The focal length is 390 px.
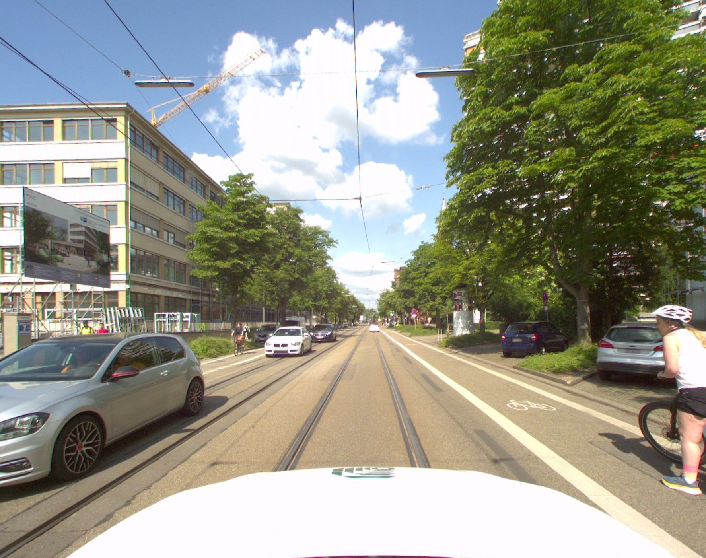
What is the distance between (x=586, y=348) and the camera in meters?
13.5

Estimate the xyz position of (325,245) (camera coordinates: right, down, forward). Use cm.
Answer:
(-257, -314, 3834)

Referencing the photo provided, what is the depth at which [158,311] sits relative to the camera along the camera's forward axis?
40576mm

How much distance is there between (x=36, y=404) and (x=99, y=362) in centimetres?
222

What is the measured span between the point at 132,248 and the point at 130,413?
36808 mm

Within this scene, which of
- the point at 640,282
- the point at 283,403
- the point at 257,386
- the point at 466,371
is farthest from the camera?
the point at 640,282

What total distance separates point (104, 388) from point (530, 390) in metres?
7.96

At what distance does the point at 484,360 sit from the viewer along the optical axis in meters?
14.9

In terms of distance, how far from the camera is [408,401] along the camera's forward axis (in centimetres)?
718

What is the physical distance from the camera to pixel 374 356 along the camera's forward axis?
16958 mm

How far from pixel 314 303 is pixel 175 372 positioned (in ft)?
167

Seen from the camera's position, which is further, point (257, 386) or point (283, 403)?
point (257, 386)

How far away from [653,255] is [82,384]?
1977 cm

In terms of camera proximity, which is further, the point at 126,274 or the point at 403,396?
the point at 126,274

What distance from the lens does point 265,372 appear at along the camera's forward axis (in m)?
12.0

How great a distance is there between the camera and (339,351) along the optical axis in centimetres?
2059

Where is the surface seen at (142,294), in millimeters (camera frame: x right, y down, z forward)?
(-20415, 1557, 37884)

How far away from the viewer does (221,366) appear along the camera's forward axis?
14509mm

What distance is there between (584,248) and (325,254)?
1042 inches

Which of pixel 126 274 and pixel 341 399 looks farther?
pixel 126 274

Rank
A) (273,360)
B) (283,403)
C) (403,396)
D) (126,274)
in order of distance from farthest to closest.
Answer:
(126,274), (273,360), (403,396), (283,403)

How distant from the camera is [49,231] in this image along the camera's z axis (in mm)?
16787

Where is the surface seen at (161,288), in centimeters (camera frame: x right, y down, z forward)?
(-2016, 106, 4112)
